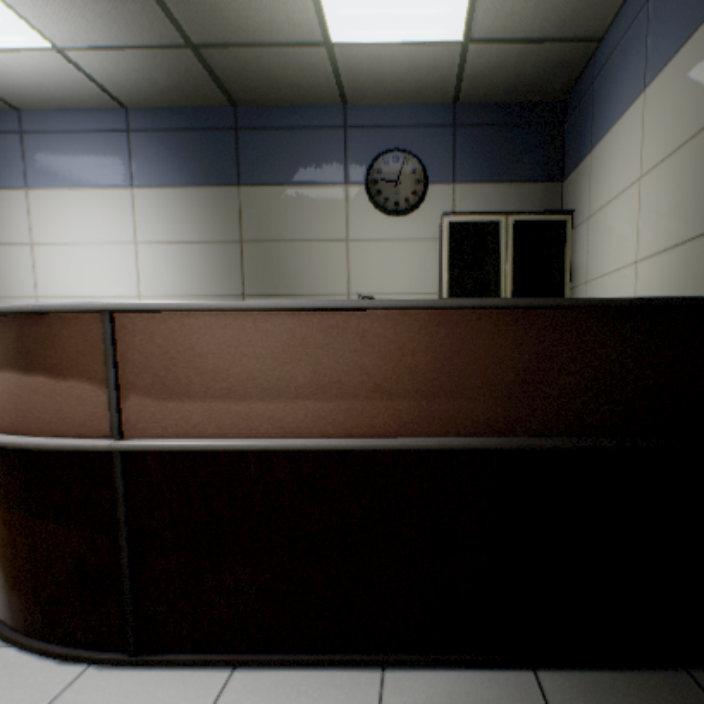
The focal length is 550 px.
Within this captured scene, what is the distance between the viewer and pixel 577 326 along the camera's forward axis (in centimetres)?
166

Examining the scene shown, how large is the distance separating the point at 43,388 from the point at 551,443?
163cm

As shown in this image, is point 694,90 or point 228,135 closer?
point 694,90

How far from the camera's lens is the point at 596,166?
4249 millimetres

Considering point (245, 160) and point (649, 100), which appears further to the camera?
point (245, 160)

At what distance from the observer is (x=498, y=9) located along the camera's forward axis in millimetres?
3908

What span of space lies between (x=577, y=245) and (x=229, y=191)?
10.5 ft

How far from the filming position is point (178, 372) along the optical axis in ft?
5.92

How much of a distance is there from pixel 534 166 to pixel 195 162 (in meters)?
3.14

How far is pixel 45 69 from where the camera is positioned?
4.96 m

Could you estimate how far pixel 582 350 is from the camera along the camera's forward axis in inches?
65.4

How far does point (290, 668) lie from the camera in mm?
1741

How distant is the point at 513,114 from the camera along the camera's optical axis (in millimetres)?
5246

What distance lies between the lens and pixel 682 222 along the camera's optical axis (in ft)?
9.23

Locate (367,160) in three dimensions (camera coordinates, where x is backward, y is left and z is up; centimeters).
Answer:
(-540, -18, 172)

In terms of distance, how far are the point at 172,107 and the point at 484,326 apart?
484 cm

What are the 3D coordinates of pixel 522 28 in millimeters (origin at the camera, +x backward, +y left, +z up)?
(-4101, -1219, 2219)

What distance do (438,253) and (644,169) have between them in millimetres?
2189

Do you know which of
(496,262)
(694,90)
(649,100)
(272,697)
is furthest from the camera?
(496,262)

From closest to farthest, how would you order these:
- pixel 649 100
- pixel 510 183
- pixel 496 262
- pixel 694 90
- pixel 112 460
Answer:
pixel 112 460, pixel 694 90, pixel 649 100, pixel 496 262, pixel 510 183

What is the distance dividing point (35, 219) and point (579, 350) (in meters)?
5.60

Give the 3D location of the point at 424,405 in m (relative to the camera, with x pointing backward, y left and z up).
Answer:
(-1.71, -0.23, -0.18)

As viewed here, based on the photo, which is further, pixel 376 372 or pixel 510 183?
pixel 510 183
